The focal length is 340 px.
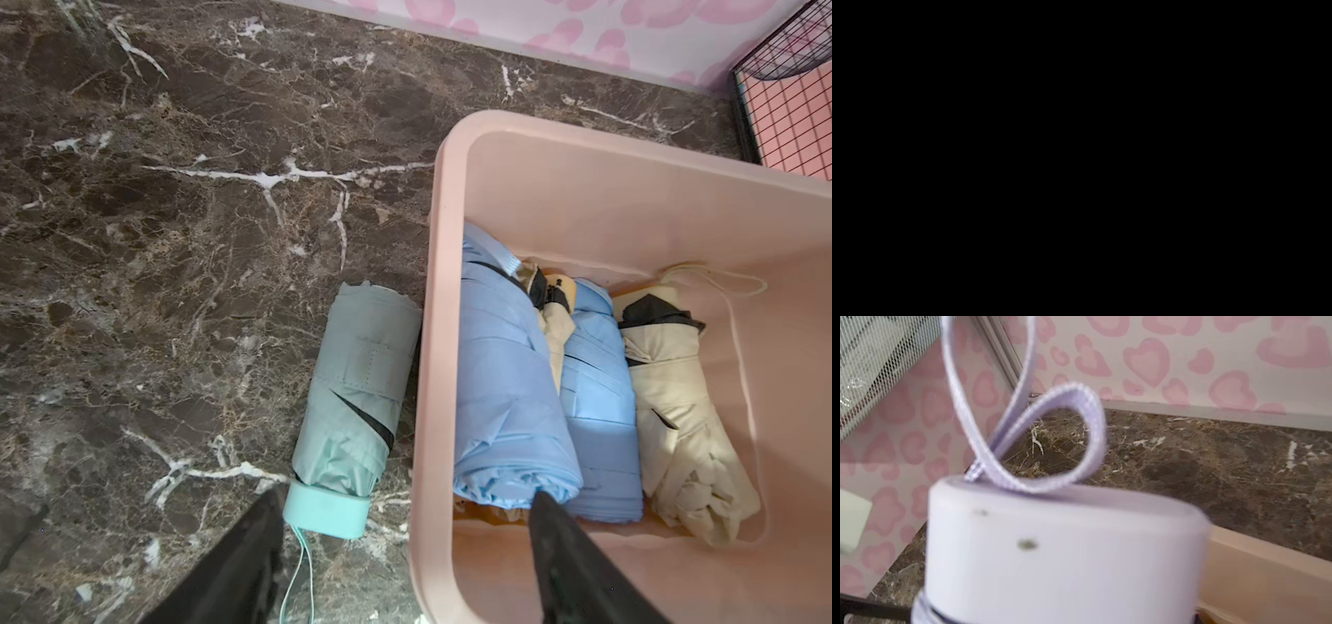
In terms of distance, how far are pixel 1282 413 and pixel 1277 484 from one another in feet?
0.361

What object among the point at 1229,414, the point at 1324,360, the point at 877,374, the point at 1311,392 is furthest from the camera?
the point at 1229,414

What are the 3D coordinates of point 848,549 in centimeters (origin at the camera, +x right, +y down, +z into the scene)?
(-12.1, 3.7, 14.7)

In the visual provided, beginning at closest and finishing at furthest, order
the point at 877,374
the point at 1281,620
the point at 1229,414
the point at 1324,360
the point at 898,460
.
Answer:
the point at 1281,620 → the point at 877,374 → the point at 1324,360 → the point at 1229,414 → the point at 898,460

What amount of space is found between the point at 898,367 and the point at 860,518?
34.8cm

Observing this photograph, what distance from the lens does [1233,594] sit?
10.85 inches

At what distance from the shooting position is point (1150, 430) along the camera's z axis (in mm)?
548

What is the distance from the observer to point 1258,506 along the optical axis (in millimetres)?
419

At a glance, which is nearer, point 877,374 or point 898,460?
point 877,374

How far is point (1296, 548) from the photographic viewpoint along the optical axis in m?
0.378

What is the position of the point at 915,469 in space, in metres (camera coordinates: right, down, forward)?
(-0.322, -0.002, 0.586)

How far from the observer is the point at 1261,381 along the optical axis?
1.626 feet

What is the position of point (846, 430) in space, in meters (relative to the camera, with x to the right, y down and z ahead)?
(-0.311, -0.051, 0.388)

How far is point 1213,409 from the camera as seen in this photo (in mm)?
533

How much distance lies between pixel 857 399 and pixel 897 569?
0.280m

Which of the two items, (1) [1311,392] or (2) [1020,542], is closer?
(2) [1020,542]

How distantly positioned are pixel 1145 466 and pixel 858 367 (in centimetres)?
40.7

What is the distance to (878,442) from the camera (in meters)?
0.525

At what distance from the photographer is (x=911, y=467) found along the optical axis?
1.905 feet

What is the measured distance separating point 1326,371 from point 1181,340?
0.160 metres

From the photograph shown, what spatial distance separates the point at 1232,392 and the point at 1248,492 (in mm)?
152

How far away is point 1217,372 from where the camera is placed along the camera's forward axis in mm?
515
